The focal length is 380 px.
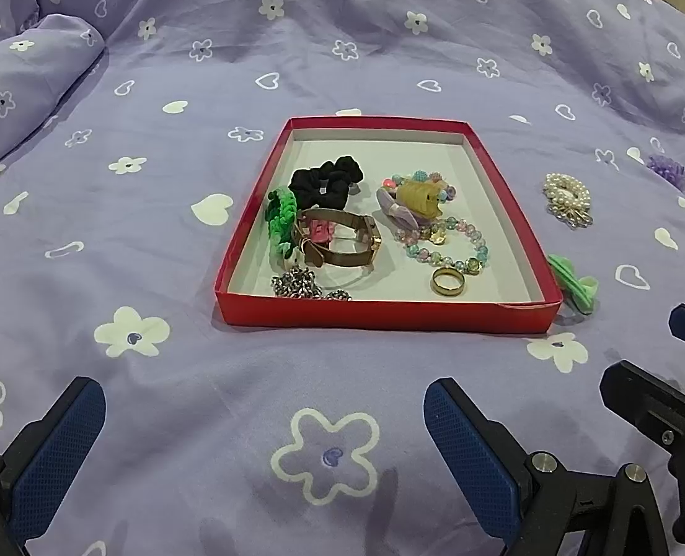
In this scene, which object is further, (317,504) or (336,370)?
(336,370)

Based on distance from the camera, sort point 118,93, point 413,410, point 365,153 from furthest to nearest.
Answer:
point 118,93 > point 365,153 > point 413,410

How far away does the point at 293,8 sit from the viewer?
1.667 feet

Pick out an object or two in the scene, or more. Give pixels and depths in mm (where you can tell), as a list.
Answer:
- gold bangle (449, 291)
- bead bracelet (453, 243)
- red tray (380, 311): 210 mm
- silver flower (568, 199): 336 mm
- silver chain (300, 285)
- black scrunchie (325, 178): 338 mm

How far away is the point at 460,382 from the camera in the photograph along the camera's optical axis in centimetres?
17.0

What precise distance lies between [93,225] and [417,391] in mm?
298

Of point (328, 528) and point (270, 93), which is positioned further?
point (270, 93)

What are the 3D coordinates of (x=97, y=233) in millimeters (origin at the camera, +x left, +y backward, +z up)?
(208, -277, 38)

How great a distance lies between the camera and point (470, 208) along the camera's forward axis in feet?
1.072

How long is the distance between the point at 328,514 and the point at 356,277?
0.526 feet

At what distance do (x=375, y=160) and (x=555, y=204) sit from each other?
194mm

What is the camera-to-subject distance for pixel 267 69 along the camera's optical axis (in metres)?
0.517

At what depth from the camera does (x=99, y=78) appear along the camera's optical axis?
516mm

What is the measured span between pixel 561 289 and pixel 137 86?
24.88 inches

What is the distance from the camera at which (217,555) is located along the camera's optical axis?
11.5 cm

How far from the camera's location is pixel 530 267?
9.88 inches

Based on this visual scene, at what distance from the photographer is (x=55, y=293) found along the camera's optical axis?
0.704ft

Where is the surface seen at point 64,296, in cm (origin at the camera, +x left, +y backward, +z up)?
(18.9, -21.2, -1.4)
